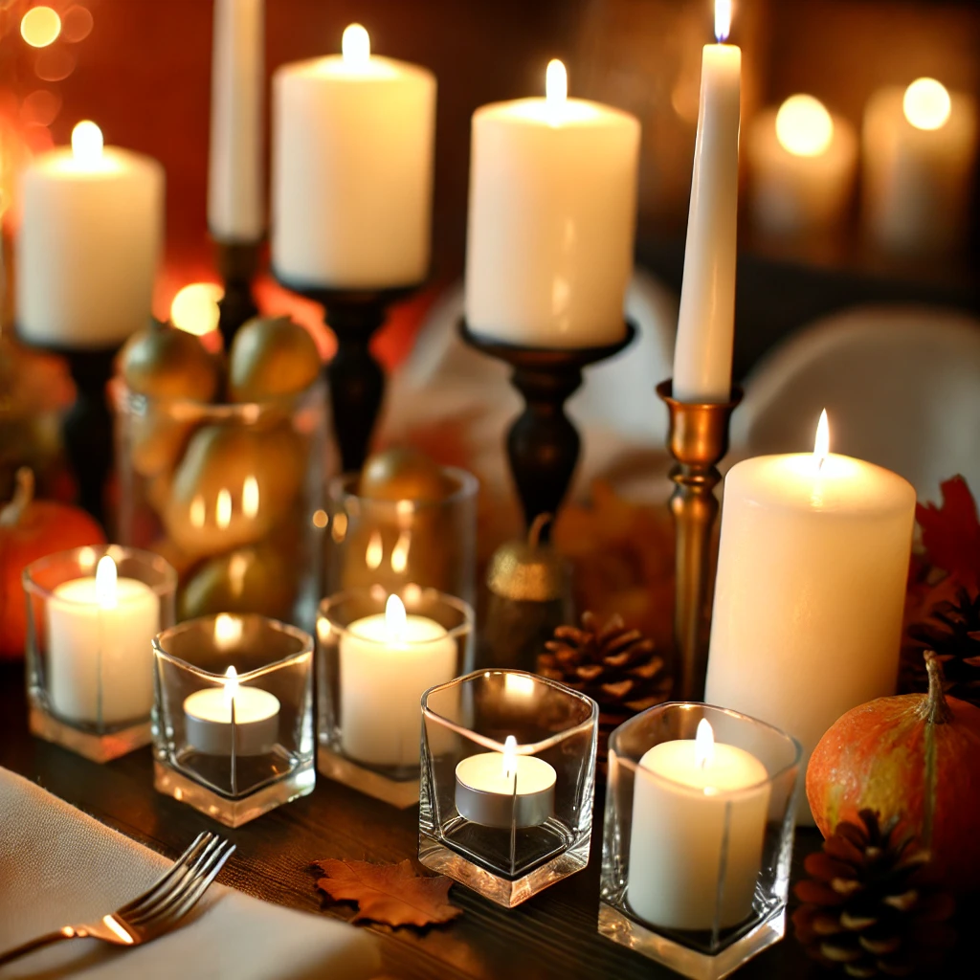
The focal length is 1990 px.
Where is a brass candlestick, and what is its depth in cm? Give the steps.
Pixel: (695, 527)
Edges: (689, 698), (698, 407)
Apparent size = √((698 - 689)² + (698 - 407)²) = 291 px
Actual size ≈ 12.0 cm
Distance from the camera = focal length × actual size / apparent size = 1990 × 12.0 / 291 = 82.1 cm
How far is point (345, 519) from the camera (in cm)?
91.9
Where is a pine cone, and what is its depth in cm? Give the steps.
Pixel: (608, 669)
Edges: (555, 632), (660, 702)
Apparent size = √((660 - 555)² + (702 - 632)²) = 126 px
Actual size ≈ 5.3 cm
Distance from the camera = focal length × actual size / apparent size = 1990 × 5.3 / 126 = 83.7 cm
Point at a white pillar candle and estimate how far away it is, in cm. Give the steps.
Pixel: (808, 590)
Edges: (802, 816), (825, 413)
Apparent size = √((825 - 802)² + (816 - 413)²) = 404 px
Actual size ≈ 15.7 cm
Distance from the camera = focal length × actual size / apparent size = 1990 × 15.7 / 404 = 77.3 cm
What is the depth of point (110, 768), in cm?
84.3
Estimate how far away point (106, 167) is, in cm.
106.6
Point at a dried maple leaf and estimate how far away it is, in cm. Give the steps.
Pixel: (387, 893)
Edges: (315, 865), (461, 910)
Apparent size = √((461 - 315)² + (910 - 865)²) = 153 px
Actual size ≈ 5.8 cm
Distance from the camera = focal length × actual size / apparent size = 1990 × 5.8 / 153 = 75.4 cm
